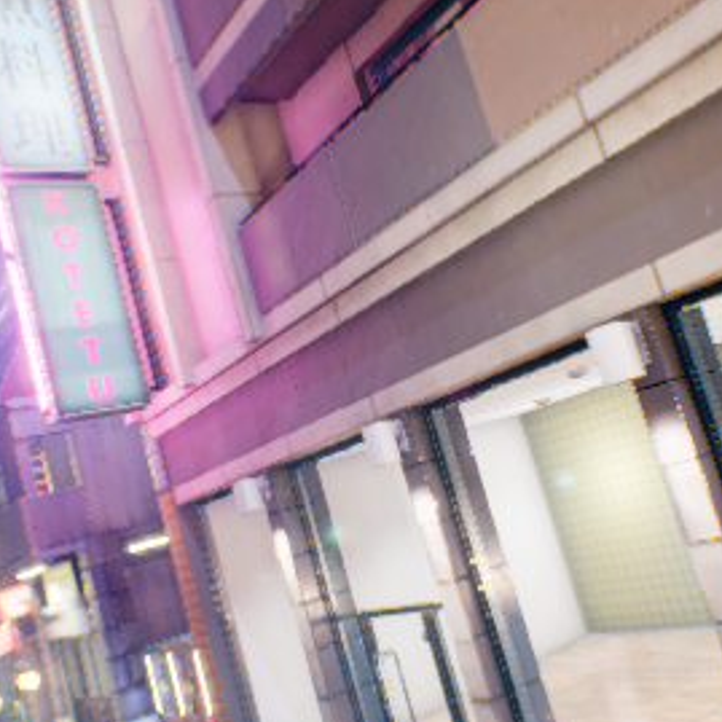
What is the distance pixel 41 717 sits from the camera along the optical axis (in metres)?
22.9

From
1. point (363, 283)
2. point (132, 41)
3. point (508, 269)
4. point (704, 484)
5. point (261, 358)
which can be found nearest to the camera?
point (704, 484)

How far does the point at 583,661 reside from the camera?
46.7 ft

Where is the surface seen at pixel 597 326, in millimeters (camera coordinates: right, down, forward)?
(1796, -260, 6526)

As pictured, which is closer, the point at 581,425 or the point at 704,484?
the point at 704,484

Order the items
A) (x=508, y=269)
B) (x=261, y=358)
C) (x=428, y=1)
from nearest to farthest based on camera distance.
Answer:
(x=508, y=269)
(x=428, y=1)
(x=261, y=358)

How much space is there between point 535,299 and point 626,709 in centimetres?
689

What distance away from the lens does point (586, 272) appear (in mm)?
6463

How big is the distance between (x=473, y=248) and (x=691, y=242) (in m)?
2.03

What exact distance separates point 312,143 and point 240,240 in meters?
1.78

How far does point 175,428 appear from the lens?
40.8 feet

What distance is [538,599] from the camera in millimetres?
16212

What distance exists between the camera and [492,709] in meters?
7.92

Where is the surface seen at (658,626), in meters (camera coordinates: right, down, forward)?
(5.30, 4.73, 15.17)

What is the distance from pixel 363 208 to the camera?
8.13m

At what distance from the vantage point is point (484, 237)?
23.5 feet

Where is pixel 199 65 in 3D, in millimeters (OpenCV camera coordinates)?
(-1900, -3480, 10216)

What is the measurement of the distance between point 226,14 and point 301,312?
11.4ft

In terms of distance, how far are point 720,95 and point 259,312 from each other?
5.69 m

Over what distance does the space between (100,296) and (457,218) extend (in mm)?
6595

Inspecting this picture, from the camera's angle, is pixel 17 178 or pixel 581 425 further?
pixel 581 425

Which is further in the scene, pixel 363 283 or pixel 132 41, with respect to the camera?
pixel 132 41

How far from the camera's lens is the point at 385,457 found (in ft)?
26.7
